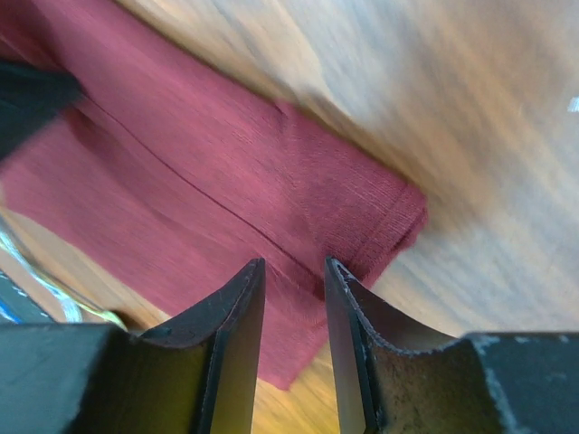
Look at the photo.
(1) Depth ordering question: pixel (x=530, y=247) in front of pixel (x=137, y=200) relative to the camera? Reply YES or NO.
Solution: YES
(2) Let me know the depth of pixel (x=66, y=97). Use a full sentence.
Solution: Pixel (x=66, y=97) has a depth from the camera of 0.185m.
(3) How far away from the viewer does pixel (x=72, y=114) sit? Use a full sentence.
Solution: From where the picture was taken, pixel (x=72, y=114) is about 0.202m away.
(4) Taking 0.1m as the threshold, is pixel (x=78, y=195) beyond it from the camera? Reply YES or NO.
Solution: YES
